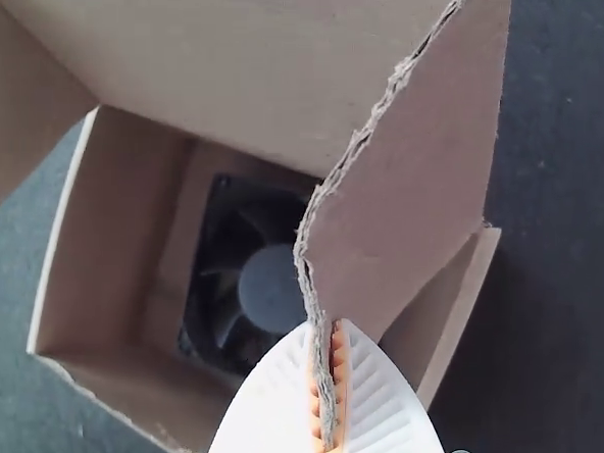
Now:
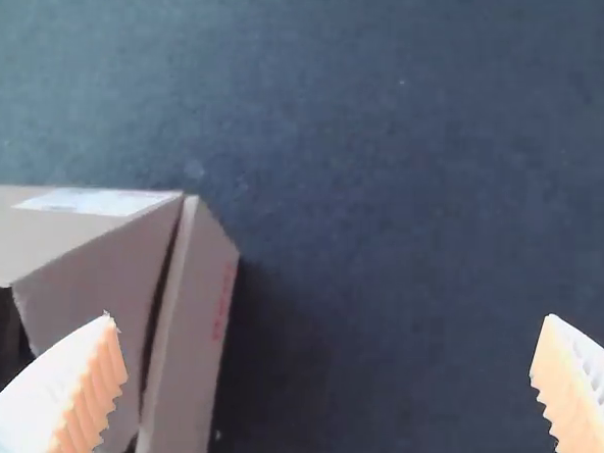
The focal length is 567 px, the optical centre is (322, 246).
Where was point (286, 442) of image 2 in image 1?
[514, 446]
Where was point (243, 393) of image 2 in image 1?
[478, 390]
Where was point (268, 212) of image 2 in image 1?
[530, 171]
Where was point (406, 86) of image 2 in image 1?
out of view
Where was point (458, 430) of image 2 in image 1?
out of view
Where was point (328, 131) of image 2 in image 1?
[598, 76]
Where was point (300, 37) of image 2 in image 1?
out of view
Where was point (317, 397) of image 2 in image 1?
[557, 401]
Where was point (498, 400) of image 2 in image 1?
out of view
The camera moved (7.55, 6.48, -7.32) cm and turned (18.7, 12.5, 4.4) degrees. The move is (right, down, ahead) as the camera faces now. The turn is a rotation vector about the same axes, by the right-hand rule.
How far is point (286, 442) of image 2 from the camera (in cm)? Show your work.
In image 1: (514, 446)
Lens distortion: too large to triangulate
Depth by eye ~ 29.7 cm
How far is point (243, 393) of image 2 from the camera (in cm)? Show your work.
In image 1: (478, 390)
Lens distortion: too large to triangulate
Depth by eye ~ 30.9 cm
